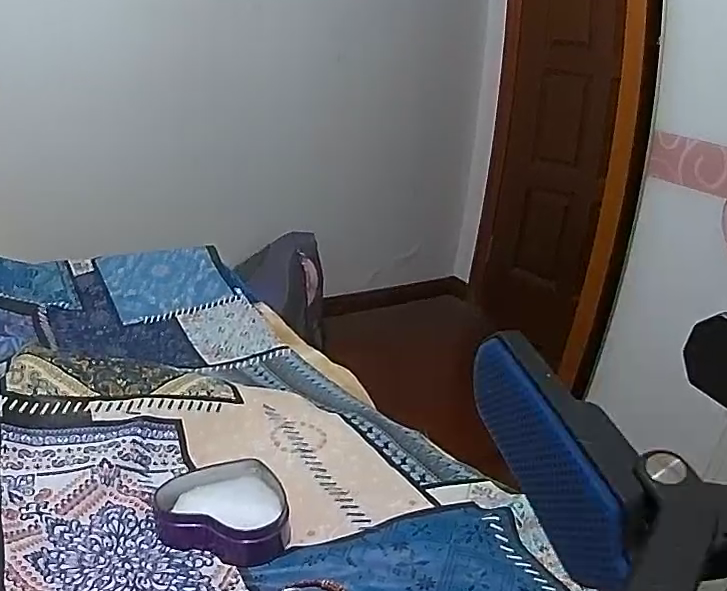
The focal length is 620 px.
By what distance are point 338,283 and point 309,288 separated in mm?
457

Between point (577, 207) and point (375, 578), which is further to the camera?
point (577, 207)

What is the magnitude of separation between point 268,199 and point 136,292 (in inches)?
40.21

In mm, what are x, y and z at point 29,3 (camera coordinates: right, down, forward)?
(-826, -720, 1247)

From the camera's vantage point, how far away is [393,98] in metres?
2.079

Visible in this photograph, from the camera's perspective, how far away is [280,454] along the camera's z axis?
1.800 ft

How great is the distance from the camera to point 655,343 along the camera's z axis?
1.275 m

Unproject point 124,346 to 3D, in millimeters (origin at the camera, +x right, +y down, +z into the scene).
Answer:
(-338, 82, 841)

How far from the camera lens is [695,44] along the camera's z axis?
1.084 metres

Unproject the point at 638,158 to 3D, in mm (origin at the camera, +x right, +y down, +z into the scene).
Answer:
(616, -261, 1235)

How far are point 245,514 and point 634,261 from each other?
1133mm

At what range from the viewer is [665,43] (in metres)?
1.140

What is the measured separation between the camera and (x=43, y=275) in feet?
3.137

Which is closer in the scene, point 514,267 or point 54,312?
point 54,312

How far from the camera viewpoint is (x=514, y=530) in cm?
46.3

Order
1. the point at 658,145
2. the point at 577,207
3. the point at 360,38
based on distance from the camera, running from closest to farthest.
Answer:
the point at 658,145 → the point at 360,38 → the point at 577,207

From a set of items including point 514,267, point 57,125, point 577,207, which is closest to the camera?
point 57,125

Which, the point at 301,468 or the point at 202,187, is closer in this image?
the point at 301,468

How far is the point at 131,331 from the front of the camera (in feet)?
2.864

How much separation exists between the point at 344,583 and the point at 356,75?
1.799 metres

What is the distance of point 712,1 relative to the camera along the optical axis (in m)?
1.027

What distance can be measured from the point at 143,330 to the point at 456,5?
1804 millimetres

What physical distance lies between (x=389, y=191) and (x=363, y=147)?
0.220 metres
